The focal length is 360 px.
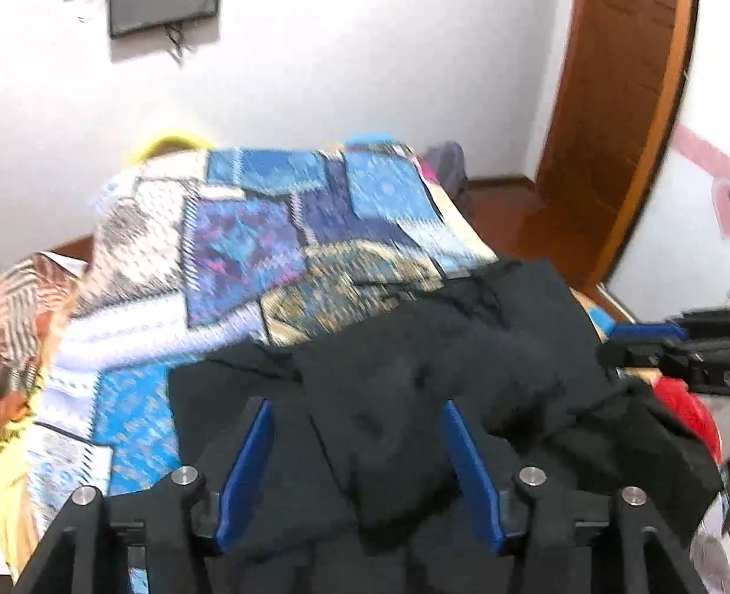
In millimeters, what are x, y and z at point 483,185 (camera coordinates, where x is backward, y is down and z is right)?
(-2135, -705, 742)

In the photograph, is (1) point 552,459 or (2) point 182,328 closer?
(1) point 552,459

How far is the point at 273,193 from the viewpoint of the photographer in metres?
0.675

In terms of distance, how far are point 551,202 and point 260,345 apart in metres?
2.270

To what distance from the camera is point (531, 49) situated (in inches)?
62.37

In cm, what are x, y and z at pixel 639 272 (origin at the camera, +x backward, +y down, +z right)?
(-114.1, -11.1, 108.6)

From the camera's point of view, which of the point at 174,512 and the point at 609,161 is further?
the point at 609,161

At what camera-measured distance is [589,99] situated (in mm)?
1574

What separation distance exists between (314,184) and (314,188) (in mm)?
11

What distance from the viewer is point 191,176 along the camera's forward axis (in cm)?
62.1

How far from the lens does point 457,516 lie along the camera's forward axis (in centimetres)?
24.2

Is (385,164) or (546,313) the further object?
(385,164)

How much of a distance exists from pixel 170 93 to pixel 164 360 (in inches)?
44.79

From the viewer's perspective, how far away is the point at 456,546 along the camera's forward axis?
0.222 m

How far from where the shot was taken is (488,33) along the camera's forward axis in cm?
142.9

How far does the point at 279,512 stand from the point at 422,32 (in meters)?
1.770

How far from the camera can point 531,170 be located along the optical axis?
7.176 ft

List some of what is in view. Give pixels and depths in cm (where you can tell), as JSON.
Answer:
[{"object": "black hooded garment", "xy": [447, 358]}, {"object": "wooden door", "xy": [625, 79], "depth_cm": 131.2}, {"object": "patchwork bedspread", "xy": [240, 239], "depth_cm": 54.1}]
